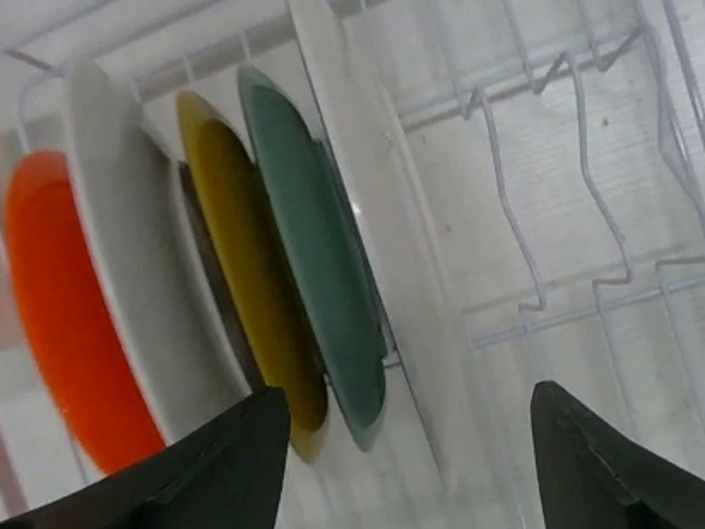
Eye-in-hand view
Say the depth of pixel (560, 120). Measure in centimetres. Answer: 30.1 centimetres.
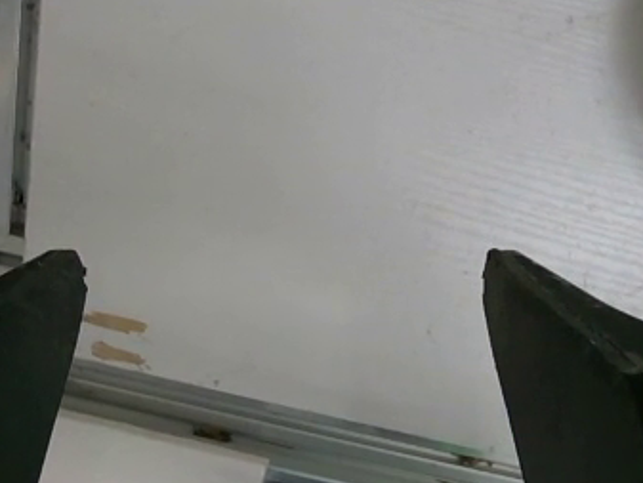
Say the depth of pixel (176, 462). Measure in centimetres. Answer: 38.9 centimetres.
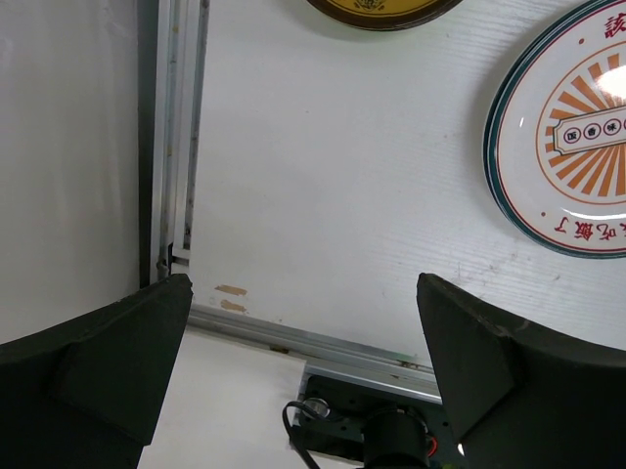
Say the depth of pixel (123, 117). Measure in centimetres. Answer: 34.9 centimetres.
